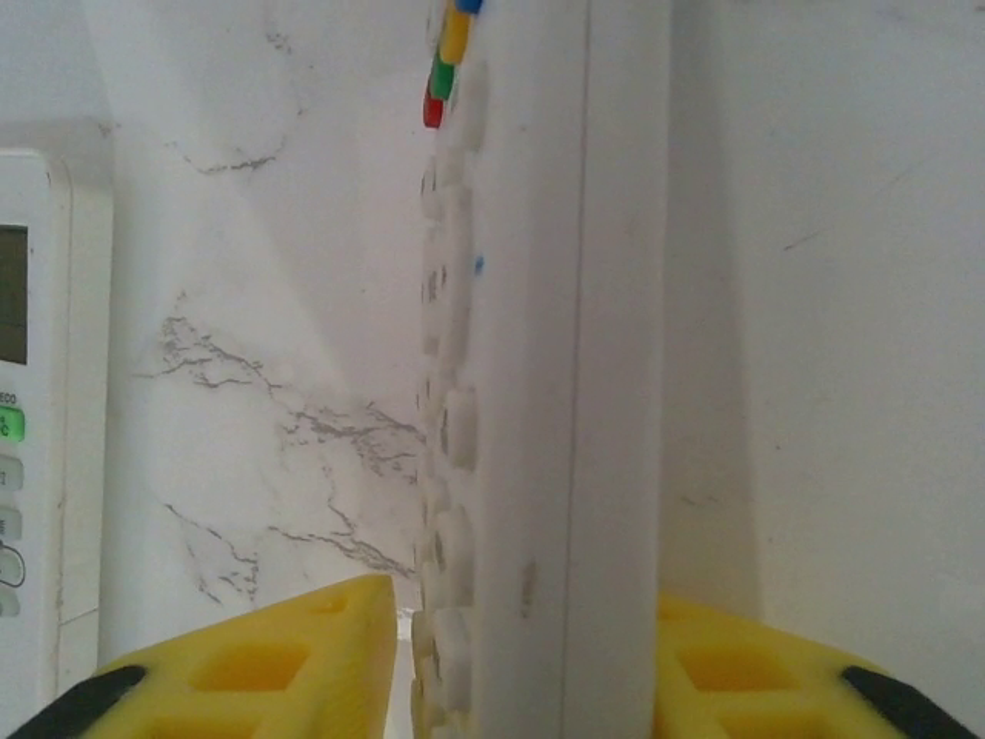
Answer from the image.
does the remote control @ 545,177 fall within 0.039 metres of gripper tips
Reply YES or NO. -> NO
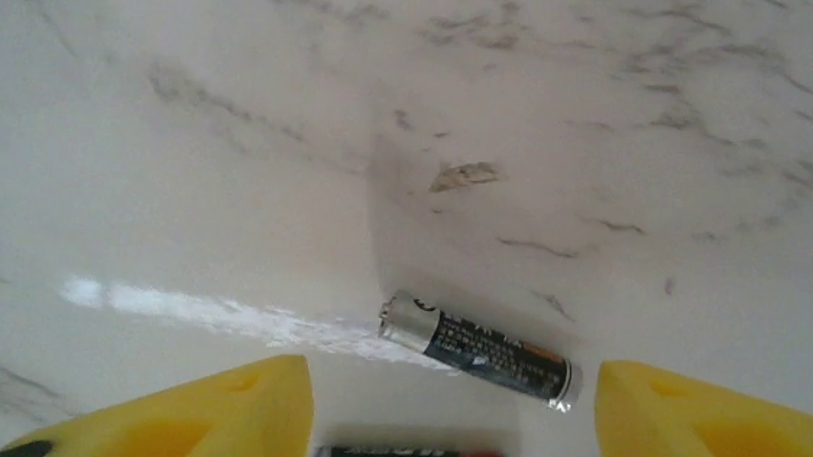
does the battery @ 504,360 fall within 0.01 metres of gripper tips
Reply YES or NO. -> NO
